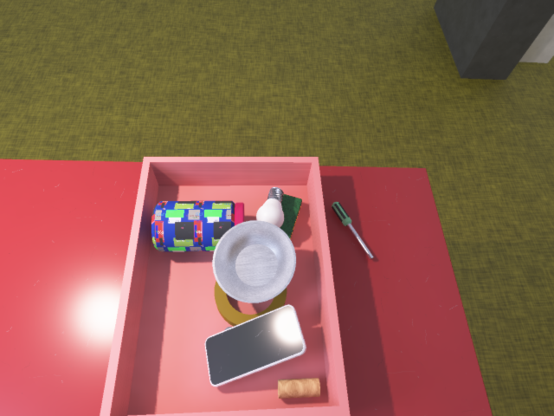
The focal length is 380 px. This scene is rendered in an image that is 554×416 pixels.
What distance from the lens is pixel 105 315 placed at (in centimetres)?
57.9

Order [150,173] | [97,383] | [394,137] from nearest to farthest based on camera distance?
1. [97,383]
2. [150,173]
3. [394,137]

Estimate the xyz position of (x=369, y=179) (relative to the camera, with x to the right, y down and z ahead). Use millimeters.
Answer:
(181, -55, 739)

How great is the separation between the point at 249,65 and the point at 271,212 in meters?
1.48

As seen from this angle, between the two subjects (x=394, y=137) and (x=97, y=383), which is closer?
(x=97, y=383)

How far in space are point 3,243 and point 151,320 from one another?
0.29 meters

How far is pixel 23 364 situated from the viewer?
0.54 metres

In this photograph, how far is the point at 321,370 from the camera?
1.819 ft

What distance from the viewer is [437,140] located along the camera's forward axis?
1.70 m

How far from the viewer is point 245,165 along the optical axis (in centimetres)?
65.9

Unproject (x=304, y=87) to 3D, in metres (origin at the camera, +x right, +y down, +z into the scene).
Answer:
(0.132, -0.581, 1.828)

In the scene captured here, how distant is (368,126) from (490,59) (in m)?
0.72

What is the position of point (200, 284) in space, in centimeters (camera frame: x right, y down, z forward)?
(-12.4, 12.4, 60.9)

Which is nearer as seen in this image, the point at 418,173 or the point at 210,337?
the point at 210,337

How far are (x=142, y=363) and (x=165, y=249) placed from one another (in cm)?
16.8

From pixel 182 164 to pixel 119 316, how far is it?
266mm

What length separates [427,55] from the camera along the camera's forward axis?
6.588 feet

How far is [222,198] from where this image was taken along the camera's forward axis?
694 mm

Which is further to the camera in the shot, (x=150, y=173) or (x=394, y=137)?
(x=394, y=137)

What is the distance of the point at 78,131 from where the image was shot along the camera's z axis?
161.1cm

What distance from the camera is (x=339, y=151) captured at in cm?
164.0

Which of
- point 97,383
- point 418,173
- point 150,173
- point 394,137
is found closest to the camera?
point 97,383

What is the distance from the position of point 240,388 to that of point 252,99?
1452 millimetres
